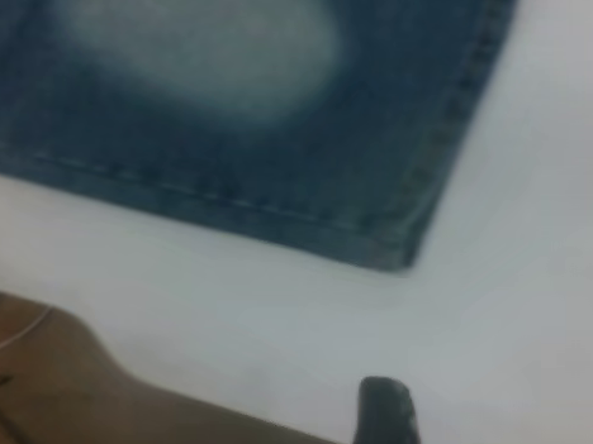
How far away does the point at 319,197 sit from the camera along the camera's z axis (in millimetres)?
403

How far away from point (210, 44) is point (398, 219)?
15.5 cm

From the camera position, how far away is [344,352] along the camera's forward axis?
1.254ft

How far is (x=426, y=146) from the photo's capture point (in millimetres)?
403

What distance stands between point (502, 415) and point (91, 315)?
216 mm

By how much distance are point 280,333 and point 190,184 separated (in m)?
0.097

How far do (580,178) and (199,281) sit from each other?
0.200 m

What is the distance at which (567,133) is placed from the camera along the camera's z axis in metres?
0.392

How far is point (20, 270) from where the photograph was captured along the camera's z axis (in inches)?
16.93

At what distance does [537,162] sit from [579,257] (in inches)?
2.05

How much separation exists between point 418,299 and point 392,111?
0.102 m

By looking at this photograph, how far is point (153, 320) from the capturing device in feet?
1.331

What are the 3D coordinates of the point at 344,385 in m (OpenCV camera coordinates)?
(0.023, 0.080, 0.378)

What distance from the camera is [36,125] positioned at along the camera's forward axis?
1.474 feet

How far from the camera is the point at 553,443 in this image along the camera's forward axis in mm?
356

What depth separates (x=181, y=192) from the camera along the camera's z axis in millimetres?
420

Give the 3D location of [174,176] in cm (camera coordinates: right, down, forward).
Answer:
(-6.7, -2.5, 42.4)

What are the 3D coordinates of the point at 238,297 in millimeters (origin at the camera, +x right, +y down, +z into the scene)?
(-30, 40, 399)
